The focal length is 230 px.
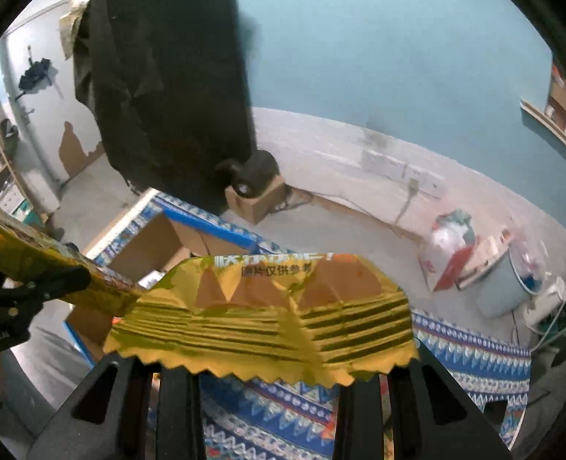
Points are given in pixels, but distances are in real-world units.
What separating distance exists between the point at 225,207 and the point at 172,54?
706 millimetres

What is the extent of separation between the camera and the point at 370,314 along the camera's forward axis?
6.2 centimetres

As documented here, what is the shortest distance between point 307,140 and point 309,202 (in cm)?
30.0

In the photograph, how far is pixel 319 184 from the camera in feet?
3.230

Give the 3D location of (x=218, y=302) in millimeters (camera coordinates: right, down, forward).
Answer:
(-20, 23, 68)

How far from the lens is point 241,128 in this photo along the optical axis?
887 millimetres

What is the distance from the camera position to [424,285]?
743 mm

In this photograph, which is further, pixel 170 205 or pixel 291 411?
pixel 170 205

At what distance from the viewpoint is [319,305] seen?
6.6 centimetres

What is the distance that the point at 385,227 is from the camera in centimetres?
92.9

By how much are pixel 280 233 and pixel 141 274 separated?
2.096 feet

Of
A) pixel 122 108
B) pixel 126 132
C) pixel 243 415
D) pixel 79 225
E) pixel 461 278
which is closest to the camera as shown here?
pixel 243 415

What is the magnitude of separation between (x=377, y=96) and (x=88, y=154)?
261.1 cm

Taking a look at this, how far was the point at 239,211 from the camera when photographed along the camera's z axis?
99.7 centimetres

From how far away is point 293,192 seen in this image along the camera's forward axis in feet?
3.601

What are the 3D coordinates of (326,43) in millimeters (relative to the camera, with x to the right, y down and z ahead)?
(148, -590, 532)

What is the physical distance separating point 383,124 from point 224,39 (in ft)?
2.069

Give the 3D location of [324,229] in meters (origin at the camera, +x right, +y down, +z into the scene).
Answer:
(0.173, -0.001, 0.950)

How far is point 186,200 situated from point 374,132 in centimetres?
73.5

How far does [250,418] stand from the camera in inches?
9.31

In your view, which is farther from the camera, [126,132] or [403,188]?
[403,188]

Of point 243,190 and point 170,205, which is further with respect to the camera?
point 243,190

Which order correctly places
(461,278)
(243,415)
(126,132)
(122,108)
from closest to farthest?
(243,415) → (122,108) → (126,132) → (461,278)
